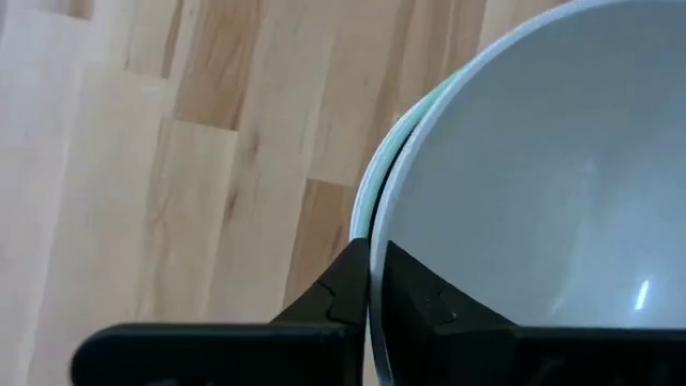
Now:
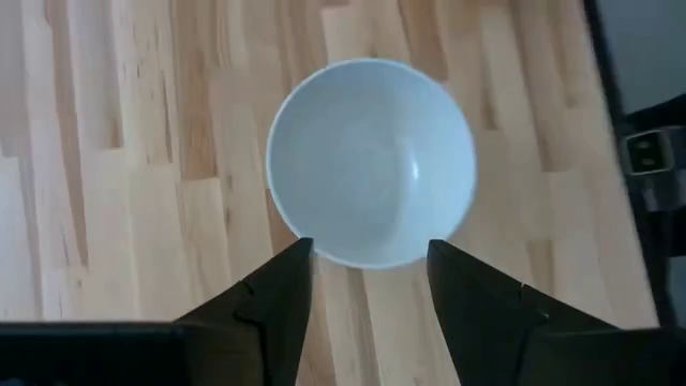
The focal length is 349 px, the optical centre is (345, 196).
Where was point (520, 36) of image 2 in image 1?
out of view
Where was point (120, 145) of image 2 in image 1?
[86, 16]
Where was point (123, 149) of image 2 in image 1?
[89, 24]
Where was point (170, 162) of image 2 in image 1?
[165, 77]
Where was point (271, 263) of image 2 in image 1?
on the gripper
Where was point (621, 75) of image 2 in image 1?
out of view
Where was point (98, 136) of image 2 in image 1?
out of view
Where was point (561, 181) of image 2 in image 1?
out of view
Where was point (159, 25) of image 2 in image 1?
out of view
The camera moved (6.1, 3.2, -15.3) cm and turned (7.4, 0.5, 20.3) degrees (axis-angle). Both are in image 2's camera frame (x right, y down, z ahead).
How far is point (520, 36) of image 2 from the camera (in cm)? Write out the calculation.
Same point in image 1: out of view, so can't triangulate
Estimated depth ≈ 41.0 cm
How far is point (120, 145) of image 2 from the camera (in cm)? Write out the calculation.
Same point in image 1: (86, 16)
Lens distortion: small
With the camera's turn undone = (86, 16) rotated by (-7.4, -0.5, -20.3) degrees = (54, 164)
Disparity in x = 54 - 120 = -66 px
Pixels from centre = 54 - 345 = -291 px
Depth = (focal length × move right - pixels from centre × move ahead) / disparity = (349 × 6.1 - (-291) × (-15.3)) / (-66) = (2128.9 - 4452.3) / (-66) = -2323.4 / (-66) = 35.2 cm
